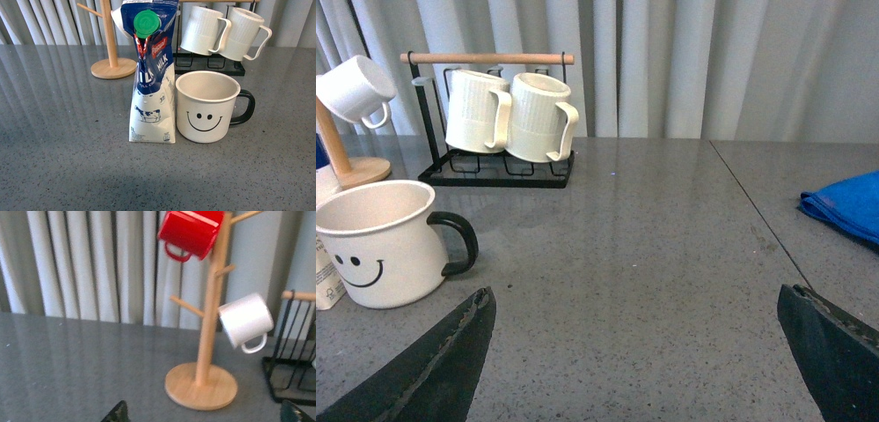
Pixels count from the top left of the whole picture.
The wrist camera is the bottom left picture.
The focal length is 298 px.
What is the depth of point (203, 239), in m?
0.36
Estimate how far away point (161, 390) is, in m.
0.51
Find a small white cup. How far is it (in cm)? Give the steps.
Position in the image: (247, 321)
Edge pixels: (226, 334), (271, 315)
Size in the image = sqrt((271 - 226)^2 + (334 - 315)^2) = 49 px
Physical size: about 7.0 cm
Depth = focal length * physical size / size in the image = 298 * 7.0 / 49 = 42.6 cm
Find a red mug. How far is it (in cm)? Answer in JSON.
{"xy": [189, 224], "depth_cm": 35.1}
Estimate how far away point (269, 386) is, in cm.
52.4
